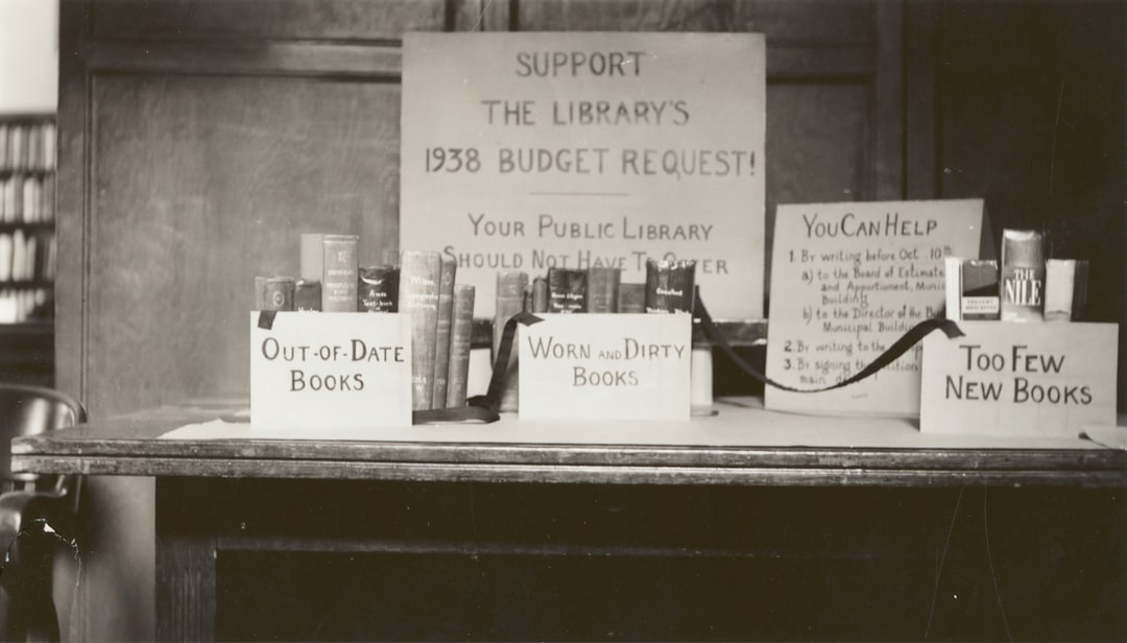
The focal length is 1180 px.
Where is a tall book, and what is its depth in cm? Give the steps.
Pixel: (422, 318)
Edges: (420, 251), (424, 409)
Apparent size = √((424 − 420)² + (409 − 251)²) = 158 px
True size ≈ 23.5 cm
Distance from the camera = focal length × true size / apparent size = 1180 × 23.5 / 158 = 175.5 cm
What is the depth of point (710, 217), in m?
2.090
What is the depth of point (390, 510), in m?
1.789
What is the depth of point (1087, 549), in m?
1.746
